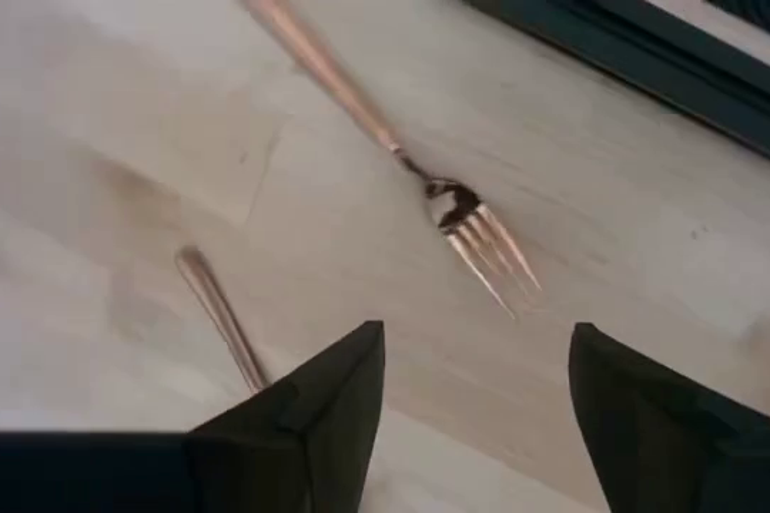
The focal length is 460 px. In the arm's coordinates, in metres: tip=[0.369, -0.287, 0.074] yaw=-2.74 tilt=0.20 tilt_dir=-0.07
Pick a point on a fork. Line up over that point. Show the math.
Fork: at (475, 232)
Spot straight below the gripper: (495, 255)
Error right in the image ≈ -0.007 m
Error up in the image ≈ 0.009 m
Image right, in the arm's axes = (cos(yaw), sin(yaw)) = (cos(-2.74), sin(-2.74)) = (-0.920, -0.391)
Image up, in the arm's axes = (-sin(yaw), cos(yaw)) = (0.391, -0.920)
Move = error right · image right + error up · image up = -0.007 · (-0.920, -0.391) + 0.009 · (0.391, -0.920) = (0.010, -0.006) m
Target = tip + move = (0.369, -0.287) + (0.010, -0.006) = (0.379, -0.293) m
Distance to move = √(0.010² + (-0.006)²) = 0.012 m
Lined up before moving (within 0.02 m)? 0.012 < 0.02, so yes
